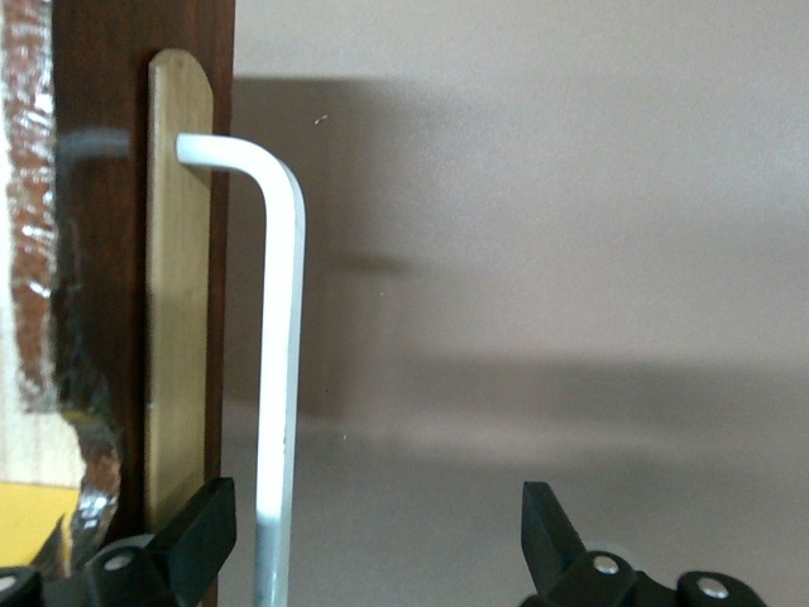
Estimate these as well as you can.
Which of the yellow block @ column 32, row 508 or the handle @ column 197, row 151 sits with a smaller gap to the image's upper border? The handle
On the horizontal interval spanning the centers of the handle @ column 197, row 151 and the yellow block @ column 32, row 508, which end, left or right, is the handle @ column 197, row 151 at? Right
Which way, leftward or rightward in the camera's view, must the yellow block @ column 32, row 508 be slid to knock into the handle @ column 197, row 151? Rightward
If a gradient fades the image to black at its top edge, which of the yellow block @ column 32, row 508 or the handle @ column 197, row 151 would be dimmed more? The handle
